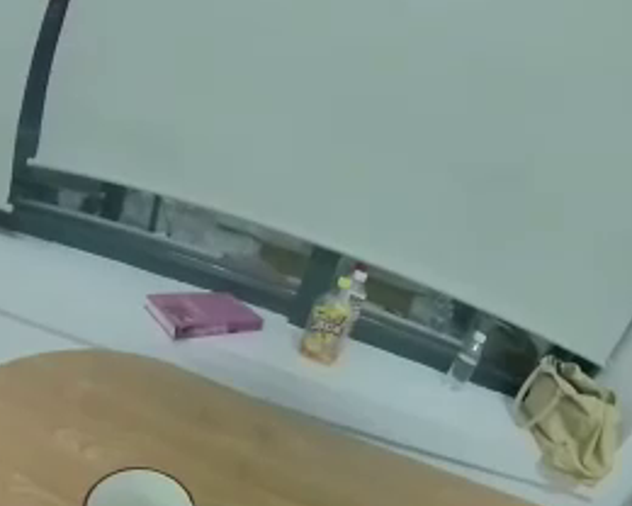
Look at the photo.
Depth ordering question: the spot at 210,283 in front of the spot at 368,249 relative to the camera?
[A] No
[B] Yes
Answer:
A
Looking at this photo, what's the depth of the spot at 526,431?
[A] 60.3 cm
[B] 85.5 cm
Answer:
B
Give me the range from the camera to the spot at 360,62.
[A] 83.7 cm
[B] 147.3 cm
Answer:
A
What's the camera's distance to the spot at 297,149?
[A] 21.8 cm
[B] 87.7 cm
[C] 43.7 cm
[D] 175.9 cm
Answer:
B
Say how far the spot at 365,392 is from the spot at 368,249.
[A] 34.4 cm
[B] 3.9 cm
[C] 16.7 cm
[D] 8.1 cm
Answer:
A
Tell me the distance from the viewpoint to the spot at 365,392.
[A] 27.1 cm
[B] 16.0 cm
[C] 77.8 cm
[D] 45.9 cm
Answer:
C
